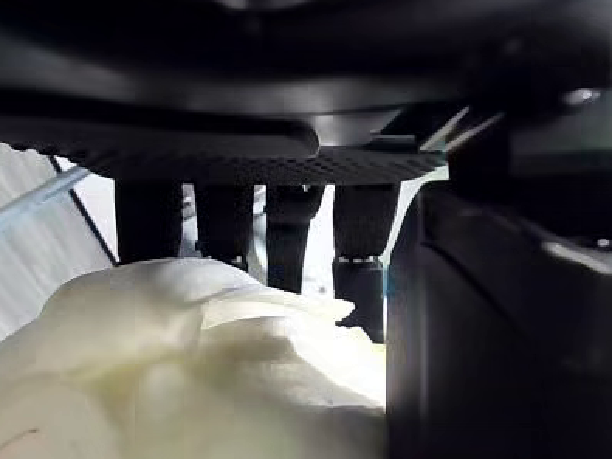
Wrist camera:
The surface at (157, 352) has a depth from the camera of 7.1 cm.
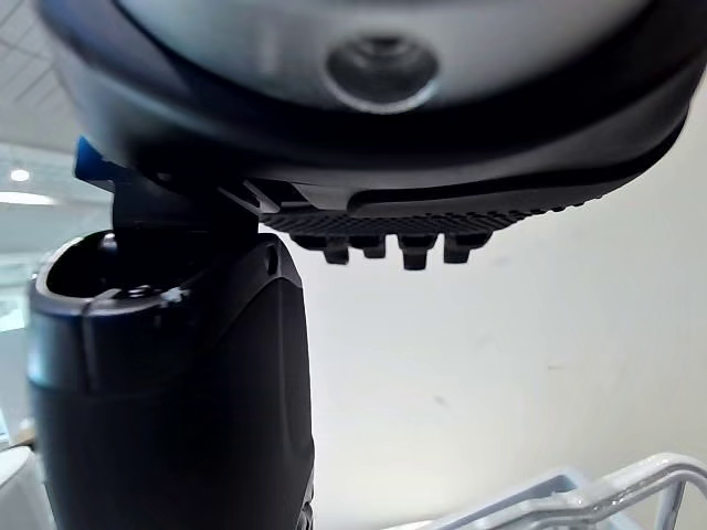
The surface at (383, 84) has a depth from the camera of 4.8 cm.
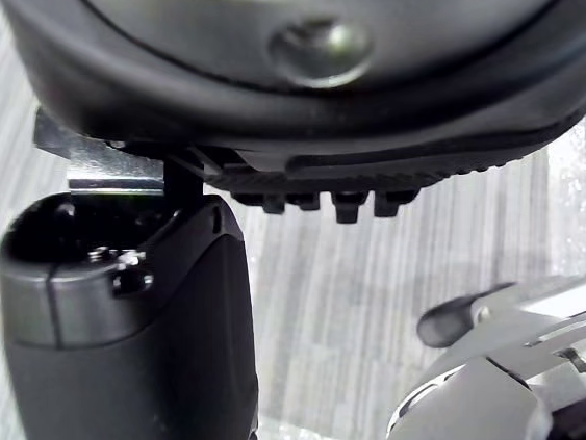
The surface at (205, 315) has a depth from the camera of 6.9 cm.
